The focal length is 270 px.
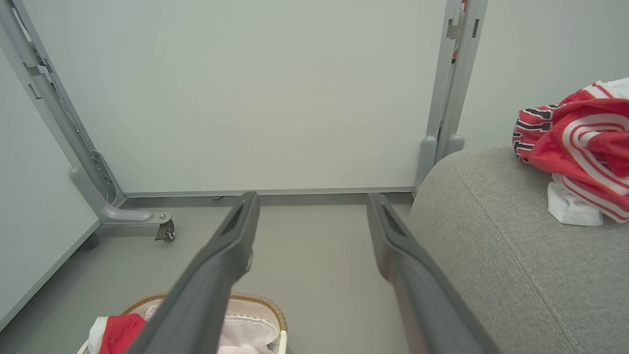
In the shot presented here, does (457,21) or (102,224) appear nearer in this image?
(457,21)

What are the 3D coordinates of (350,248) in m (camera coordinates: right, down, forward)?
(0.093, 0.187, 0.703)

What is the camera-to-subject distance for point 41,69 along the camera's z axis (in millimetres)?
609

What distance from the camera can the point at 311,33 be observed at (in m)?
0.590

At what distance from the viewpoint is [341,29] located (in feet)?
1.915

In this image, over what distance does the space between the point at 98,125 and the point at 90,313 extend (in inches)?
19.57

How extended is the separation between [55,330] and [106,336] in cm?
37.0

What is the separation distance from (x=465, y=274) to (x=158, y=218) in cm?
76.2

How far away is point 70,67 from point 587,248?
1.021 meters

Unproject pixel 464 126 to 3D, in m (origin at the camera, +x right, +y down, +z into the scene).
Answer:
(0.376, -0.127, 0.687)

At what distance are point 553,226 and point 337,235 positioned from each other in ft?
1.694

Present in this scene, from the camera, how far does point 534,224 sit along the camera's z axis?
0.934 feet

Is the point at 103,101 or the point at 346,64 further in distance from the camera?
the point at 103,101

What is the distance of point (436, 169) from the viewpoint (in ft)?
1.508

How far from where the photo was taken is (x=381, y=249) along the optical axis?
87 mm

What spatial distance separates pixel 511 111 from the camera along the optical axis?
25.95 inches

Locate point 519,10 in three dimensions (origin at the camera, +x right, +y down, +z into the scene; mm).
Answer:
(420, -342, 547)

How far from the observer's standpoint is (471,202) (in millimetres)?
353

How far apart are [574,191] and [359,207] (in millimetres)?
578

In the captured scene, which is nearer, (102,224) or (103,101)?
(103,101)

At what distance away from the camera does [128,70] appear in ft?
2.105
